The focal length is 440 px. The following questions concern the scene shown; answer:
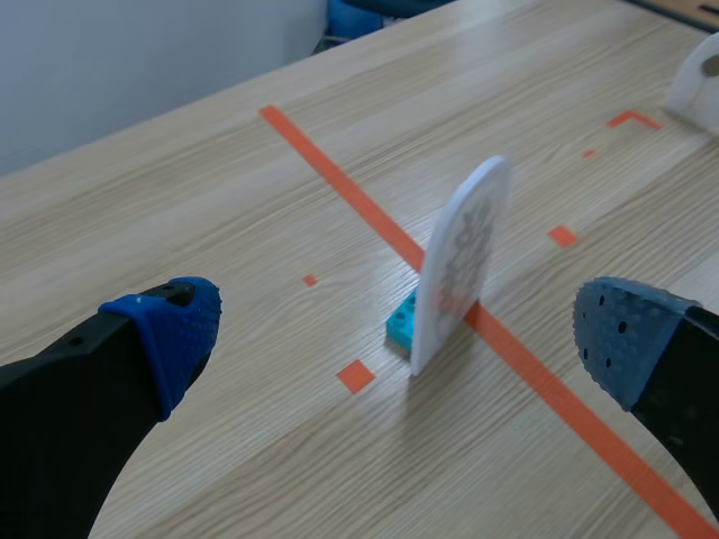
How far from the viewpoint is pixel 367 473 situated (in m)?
0.270

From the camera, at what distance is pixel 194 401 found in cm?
29.9

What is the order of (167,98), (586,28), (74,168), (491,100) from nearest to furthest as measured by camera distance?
(74,168)
(491,100)
(586,28)
(167,98)

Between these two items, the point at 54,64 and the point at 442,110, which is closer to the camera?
the point at 442,110

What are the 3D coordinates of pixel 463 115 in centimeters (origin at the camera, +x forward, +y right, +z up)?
(47.7, 10.8, 17.7)

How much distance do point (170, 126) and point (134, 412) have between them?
1.539 ft

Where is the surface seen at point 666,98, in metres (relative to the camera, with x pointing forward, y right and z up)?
(0.471, 0.327, 0.195)

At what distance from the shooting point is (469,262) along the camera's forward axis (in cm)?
27.4

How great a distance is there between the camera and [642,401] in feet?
0.292

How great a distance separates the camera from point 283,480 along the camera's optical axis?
0.269m

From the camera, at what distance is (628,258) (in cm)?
36.0

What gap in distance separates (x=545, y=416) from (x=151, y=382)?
265 mm

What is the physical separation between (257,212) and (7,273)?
213 mm

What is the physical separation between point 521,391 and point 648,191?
246 millimetres

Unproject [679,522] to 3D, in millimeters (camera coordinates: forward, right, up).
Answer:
(251, 181, -140)

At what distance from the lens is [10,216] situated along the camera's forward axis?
0.405 m

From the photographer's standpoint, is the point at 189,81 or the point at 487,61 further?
the point at 189,81

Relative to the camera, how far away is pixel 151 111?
98.7 cm

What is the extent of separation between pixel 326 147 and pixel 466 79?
20.0 centimetres

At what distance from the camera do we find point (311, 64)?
1.787 ft

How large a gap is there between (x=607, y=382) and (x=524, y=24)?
635mm

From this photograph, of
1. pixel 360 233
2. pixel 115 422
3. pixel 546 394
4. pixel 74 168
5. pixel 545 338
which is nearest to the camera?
pixel 115 422

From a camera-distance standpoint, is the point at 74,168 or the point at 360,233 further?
the point at 74,168
